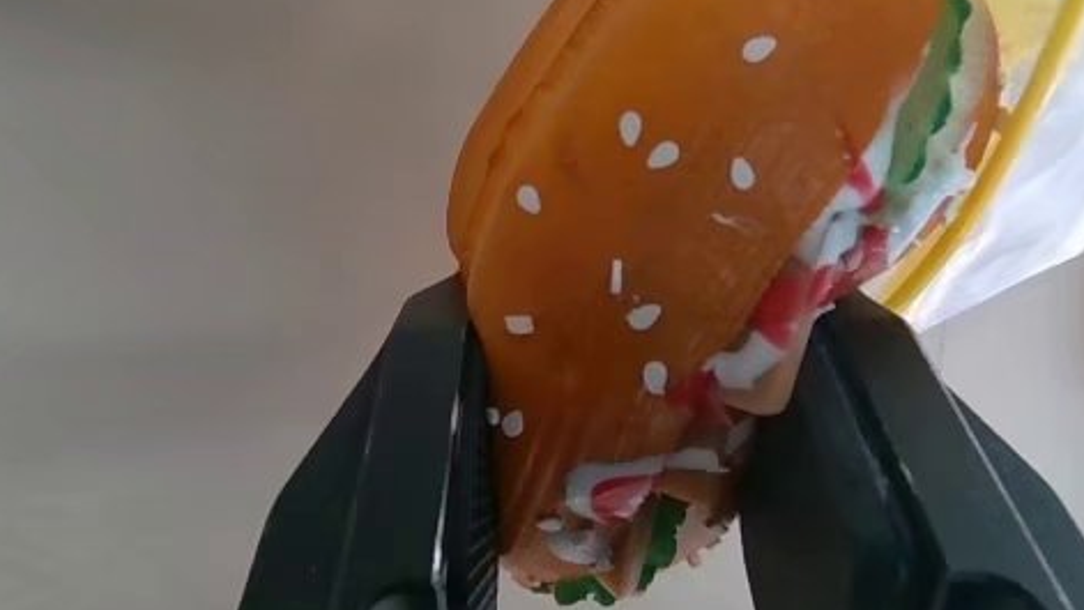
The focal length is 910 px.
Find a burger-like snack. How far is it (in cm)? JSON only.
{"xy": [749, 104], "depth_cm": 6.2}
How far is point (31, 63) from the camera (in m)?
0.093
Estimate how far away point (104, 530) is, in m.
0.100
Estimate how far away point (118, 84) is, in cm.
9.9
